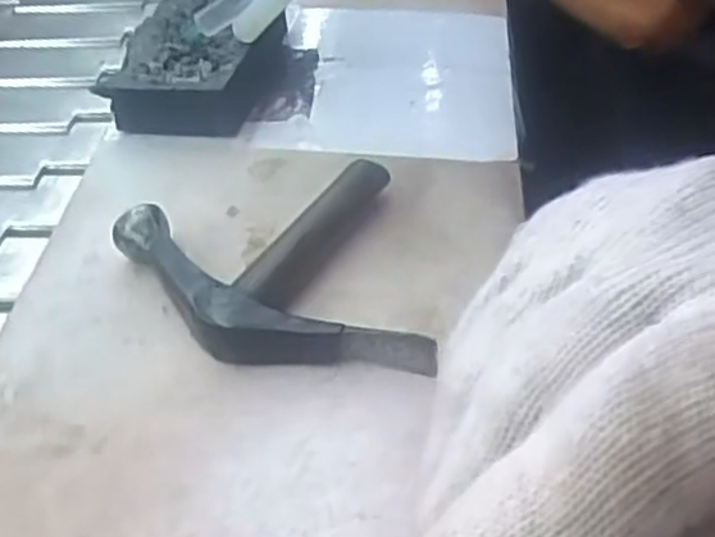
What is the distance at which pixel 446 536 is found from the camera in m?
0.142

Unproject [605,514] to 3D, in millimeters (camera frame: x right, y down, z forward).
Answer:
(37, 37, 128)

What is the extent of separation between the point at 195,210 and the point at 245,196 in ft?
0.096

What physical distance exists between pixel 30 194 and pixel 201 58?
0.160m

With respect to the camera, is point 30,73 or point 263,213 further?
point 30,73

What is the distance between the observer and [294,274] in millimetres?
393

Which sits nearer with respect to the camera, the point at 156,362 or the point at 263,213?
the point at 156,362

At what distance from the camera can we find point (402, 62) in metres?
0.546

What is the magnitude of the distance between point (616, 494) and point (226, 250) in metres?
0.324

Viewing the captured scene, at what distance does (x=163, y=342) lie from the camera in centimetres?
39.2

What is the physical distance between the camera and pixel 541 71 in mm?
647

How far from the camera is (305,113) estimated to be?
1.686 ft

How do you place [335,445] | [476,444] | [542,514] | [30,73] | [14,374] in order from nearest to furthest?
1. [542,514]
2. [476,444]
3. [335,445]
4. [14,374]
5. [30,73]

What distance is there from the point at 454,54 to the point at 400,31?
46 millimetres

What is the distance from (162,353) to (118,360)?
0.019m

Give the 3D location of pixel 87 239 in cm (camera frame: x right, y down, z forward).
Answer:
(-14.1, -1.6, 44.2)

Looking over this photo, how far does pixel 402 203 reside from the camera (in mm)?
446

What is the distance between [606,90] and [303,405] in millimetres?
432

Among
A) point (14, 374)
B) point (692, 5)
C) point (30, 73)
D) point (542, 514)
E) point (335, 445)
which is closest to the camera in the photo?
point (542, 514)

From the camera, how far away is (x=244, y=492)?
1.092ft

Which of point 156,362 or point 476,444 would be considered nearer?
point 476,444

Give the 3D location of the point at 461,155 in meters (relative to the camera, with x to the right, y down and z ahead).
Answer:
(0.060, -0.065, 0.476)

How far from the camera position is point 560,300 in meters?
0.164
